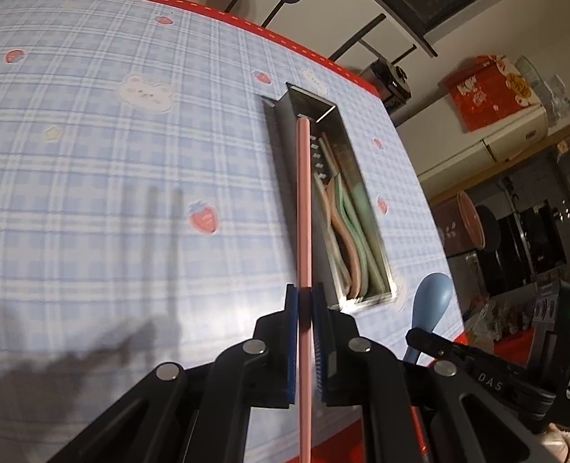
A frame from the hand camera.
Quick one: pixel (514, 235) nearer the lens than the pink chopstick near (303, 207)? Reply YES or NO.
NO
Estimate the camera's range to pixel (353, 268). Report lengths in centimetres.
30.0 cm
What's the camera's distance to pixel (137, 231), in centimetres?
19.4 cm
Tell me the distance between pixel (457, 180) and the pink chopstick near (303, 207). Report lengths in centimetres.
209.4 cm
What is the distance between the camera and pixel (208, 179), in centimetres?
25.1 cm
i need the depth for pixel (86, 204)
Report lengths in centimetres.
17.3 cm
